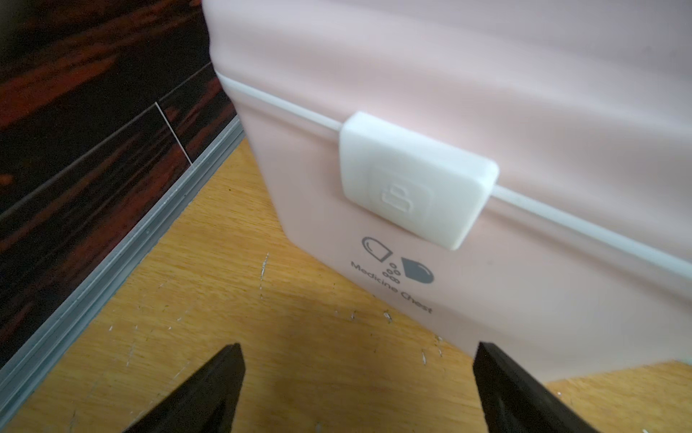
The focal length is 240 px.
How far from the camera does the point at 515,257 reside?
8.3 cm

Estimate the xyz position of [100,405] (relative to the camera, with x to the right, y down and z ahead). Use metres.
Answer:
(-0.151, 0.103, 0.143)

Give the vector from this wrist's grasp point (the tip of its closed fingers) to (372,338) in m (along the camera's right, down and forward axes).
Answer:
(0.013, 0.026, 0.071)

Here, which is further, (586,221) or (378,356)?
(378,356)

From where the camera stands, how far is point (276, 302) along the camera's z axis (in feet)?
0.590

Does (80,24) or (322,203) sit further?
(80,24)

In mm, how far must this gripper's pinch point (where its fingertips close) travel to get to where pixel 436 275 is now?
51

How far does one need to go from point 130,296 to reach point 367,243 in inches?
7.38

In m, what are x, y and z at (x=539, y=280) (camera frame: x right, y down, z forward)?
(0.064, 0.020, 0.084)

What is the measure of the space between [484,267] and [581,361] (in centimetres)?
6.0

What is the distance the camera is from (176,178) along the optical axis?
31.2 cm

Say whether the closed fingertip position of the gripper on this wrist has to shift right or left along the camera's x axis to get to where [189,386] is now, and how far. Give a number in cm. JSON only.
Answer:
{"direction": "left", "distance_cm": 4.5}

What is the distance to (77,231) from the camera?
0.221 meters

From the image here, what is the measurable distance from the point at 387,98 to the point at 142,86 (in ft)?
1.015

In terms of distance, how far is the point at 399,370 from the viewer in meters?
0.155

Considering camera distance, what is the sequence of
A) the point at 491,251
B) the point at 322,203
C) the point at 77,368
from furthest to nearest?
the point at 77,368, the point at 322,203, the point at 491,251

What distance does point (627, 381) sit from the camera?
154 mm

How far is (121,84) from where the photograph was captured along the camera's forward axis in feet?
0.767

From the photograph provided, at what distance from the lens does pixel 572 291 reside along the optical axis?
3.12 inches

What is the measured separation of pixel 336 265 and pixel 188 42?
32.1cm

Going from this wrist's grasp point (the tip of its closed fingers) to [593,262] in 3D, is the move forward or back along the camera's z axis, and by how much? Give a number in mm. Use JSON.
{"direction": "back", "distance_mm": 27}

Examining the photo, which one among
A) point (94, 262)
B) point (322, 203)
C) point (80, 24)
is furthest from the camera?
point (94, 262)

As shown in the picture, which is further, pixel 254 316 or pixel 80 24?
pixel 80 24

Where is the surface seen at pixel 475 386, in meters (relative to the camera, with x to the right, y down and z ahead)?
(0.075, 0.097, 0.151)

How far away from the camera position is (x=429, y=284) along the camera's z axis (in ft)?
0.409

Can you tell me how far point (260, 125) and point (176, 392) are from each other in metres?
0.096

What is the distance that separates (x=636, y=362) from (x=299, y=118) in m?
0.149
